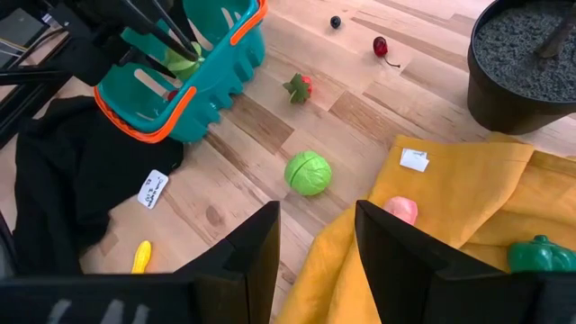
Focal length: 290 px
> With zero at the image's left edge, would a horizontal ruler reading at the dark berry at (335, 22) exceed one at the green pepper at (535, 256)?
no
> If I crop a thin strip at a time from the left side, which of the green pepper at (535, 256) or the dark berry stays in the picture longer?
the green pepper
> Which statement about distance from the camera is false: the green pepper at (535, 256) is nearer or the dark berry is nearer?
the dark berry is nearer
